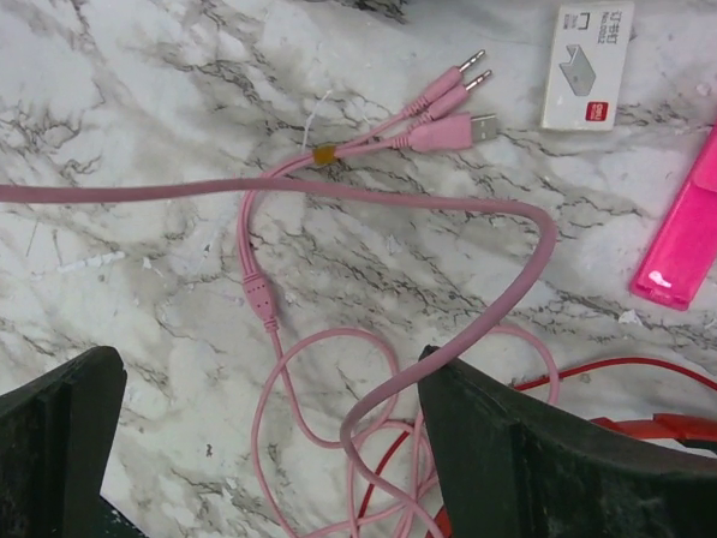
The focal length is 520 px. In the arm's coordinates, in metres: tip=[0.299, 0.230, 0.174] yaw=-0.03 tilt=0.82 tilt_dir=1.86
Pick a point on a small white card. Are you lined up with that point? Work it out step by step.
Small white card: at (590, 49)
Going straight down, the gripper lands at: (369, 294)
Error right in the picture ≈ 0.105 m
Error up in the picture ≈ 0.116 m
Picture right, in the arm's axes = (cos(yaw), sin(yaw)) = (cos(-0.03), sin(-0.03)) = (1.000, -0.030)
Picture up, in the arm's axes = (-sin(yaw), cos(yaw)) = (0.030, 1.000)
Move = error right · picture right + error up · picture up = 0.105 · (1.000, -0.030) + 0.116 · (0.030, 1.000) = (0.108, 0.113) m
Target = tip + move = (0.299, 0.230) + (0.108, 0.113) = (0.407, 0.343) m
Length of the move = √(0.108² + 0.113²) = 0.156 m
Lined up (within 0.02 m)? 0.156 ≥ 0.02, so no
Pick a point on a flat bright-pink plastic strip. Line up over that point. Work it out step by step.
Flat bright-pink plastic strip: at (705, 204)
Going straight down, the gripper lands at: (369, 294)
Error right in the picture ≈ 0.156 m
Error up in the picture ≈ 0.046 m
Picture right, in the arm's axes = (cos(yaw), sin(yaw)) = (cos(-0.03), sin(-0.03)) = (1.000, -0.030)
Picture up, in the arm's axes = (-sin(yaw), cos(yaw)) = (0.030, 1.000)
Move = error right · picture right + error up · picture up = 0.156 · (1.000, -0.030) + 0.046 · (0.030, 1.000) = (0.157, 0.041) m
Target = tip + move = (0.299, 0.230) + (0.157, 0.041) = (0.456, 0.271) m
Length of the move = √(0.157² + 0.041²) = 0.162 m
Lined up before the move (within 0.02 m)? 0.162 ≥ 0.02, so no
